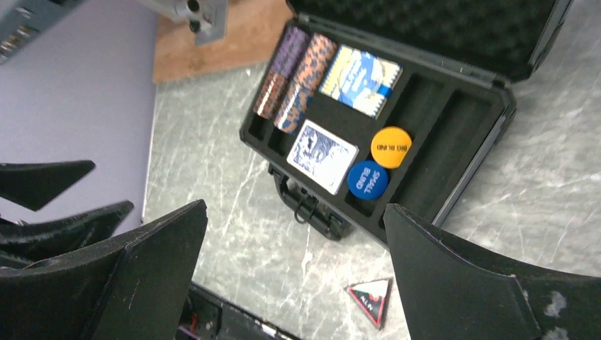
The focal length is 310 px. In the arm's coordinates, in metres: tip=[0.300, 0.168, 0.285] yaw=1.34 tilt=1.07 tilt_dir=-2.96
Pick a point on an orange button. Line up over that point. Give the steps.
Orange button: at (391, 142)
Spot straight below the gripper: (432, 196)
Gap right in the image ≈ -0.040 m
Gap up in the image ≈ 0.066 m
Image right, in the arm's axes = (cos(yaw), sin(yaw)) = (cos(1.34), sin(1.34)) = (0.229, 0.973)
Image up, in the arm's axes = (-sin(yaw), cos(yaw)) = (-0.973, 0.229)
Move = gap right · image right + gap up · image up = -0.040 · (0.229, 0.973) + 0.066 · (-0.973, 0.229) = (-0.073, -0.024) m
New position = tip + move = (0.300, 0.168) + (-0.073, -0.024) = (0.227, 0.144) m
Distance to move = √((-0.073)² + (-0.024)²) = 0.077 m
Lined up before moving (within 0.02 m)? 0.077 ≥ 0.02, so no
